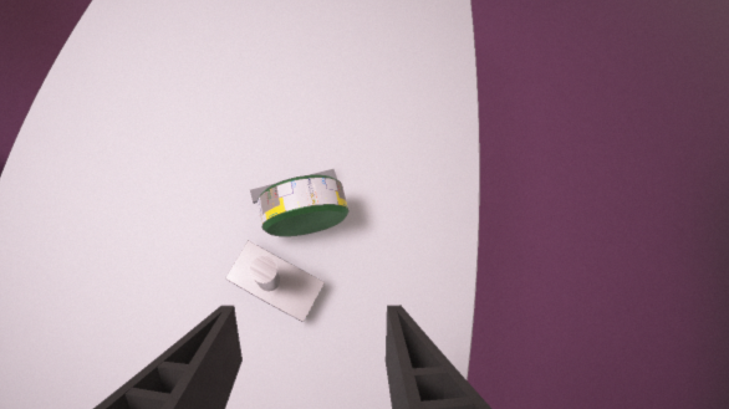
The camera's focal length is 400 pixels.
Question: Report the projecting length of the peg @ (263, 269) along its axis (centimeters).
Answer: about 6.4 cm

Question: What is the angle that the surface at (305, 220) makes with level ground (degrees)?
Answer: about 90°

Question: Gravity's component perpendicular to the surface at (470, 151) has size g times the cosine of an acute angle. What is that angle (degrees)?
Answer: about 0°

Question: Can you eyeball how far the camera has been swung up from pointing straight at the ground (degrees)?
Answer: about 21°

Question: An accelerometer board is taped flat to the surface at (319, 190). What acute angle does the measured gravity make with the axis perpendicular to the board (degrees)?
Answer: about 19°

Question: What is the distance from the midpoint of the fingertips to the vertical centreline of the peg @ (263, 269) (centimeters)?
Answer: about 6.1 cm

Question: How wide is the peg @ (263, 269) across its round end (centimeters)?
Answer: about 2.2 cm

